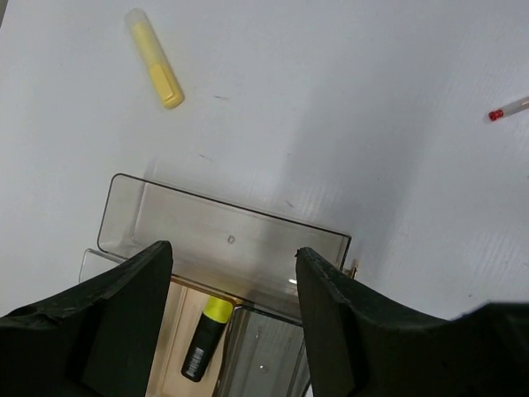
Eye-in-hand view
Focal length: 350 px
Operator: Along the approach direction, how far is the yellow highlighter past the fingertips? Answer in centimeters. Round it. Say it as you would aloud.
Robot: twenty-seven centimetres
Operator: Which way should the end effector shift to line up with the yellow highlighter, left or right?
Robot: left
